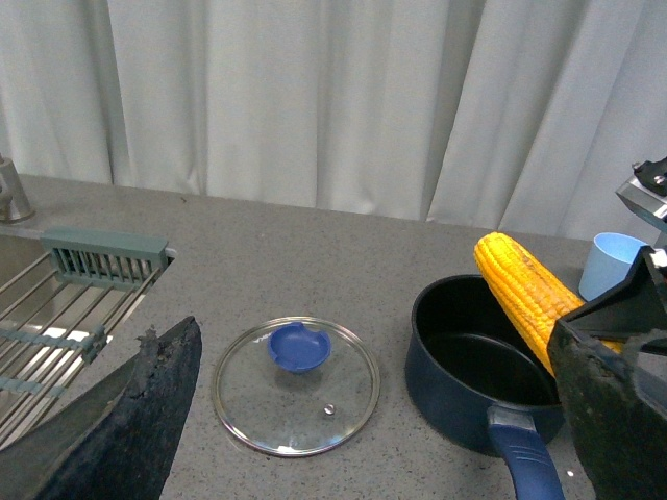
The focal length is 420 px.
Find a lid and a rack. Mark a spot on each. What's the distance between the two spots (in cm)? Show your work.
Lid: pixel (297, 386), depth ≈ 41.5 cm
Rack: pixel (63, 302), depth ≈ 59.9 cm
Difference across the image ≈ 36.2 cm
Depth difference = 59.9 - 41.5 = 18.4 cm
Total distance = √(difference across the image² + depth difference²) = √(36.2² + 18.4²) = 40.6 cm
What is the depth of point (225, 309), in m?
0.51
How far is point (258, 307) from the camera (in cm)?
51.4
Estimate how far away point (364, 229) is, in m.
0.69
